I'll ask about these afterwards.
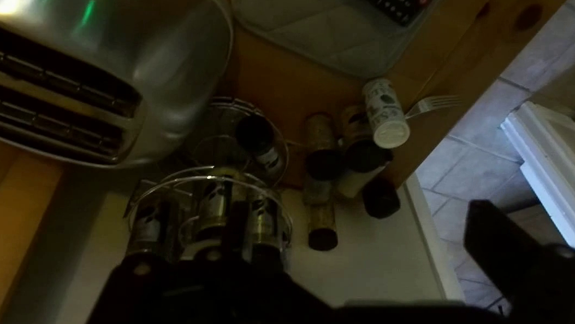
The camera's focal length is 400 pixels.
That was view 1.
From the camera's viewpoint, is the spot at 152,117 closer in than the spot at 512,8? Yes
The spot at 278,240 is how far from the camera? 15.0 in
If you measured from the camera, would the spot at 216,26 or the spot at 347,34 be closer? The spot at 216,26
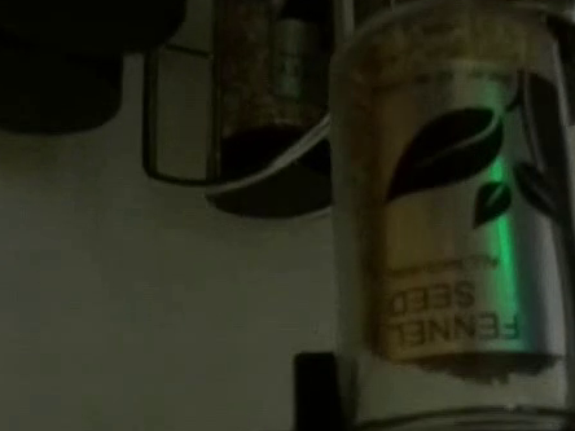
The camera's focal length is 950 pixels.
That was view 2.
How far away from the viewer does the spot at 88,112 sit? 9.8 in
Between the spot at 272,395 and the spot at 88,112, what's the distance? 5.3 in
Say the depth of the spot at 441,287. 5.6 in
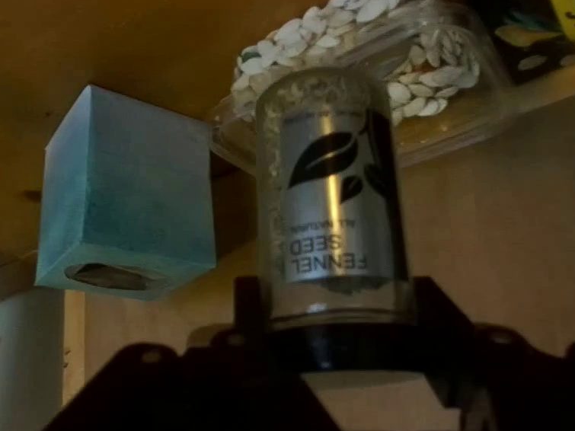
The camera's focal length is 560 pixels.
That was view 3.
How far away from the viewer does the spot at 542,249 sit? 15.2 in
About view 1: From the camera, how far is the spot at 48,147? 13.6 in
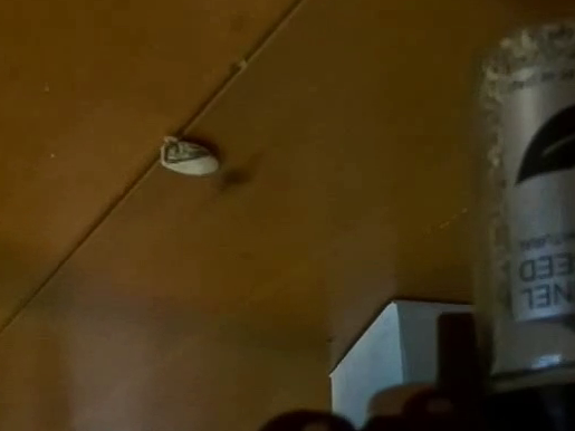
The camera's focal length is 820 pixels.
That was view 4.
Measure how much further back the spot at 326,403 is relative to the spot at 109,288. 6.4 in
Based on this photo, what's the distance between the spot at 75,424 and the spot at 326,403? 6.3 in
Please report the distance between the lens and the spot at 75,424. 21.3 in
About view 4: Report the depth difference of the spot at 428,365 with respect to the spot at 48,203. 2.5 in
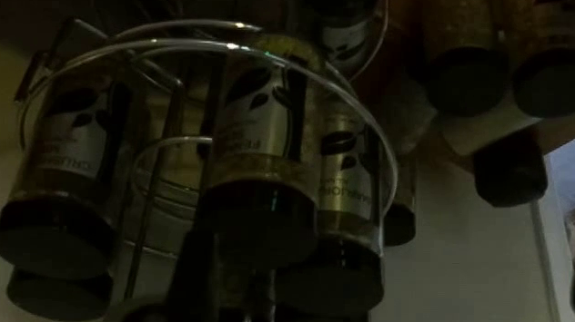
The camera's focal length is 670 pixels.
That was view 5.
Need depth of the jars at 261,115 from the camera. 9.6 in
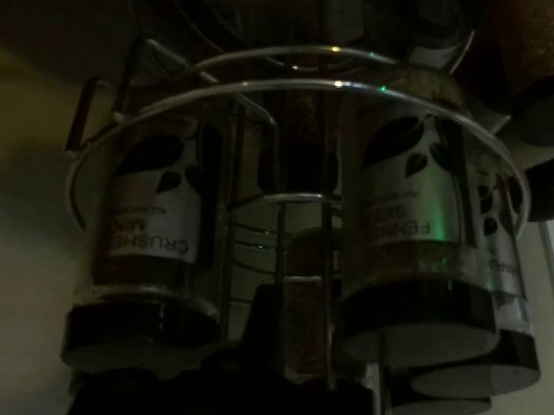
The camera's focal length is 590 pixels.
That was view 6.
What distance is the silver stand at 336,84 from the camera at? 6.4 in
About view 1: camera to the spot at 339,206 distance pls 26.8 in
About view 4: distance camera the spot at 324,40 7.9 in
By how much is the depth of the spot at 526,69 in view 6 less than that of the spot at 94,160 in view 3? 4.0 in
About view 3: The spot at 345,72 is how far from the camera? 6.8 in
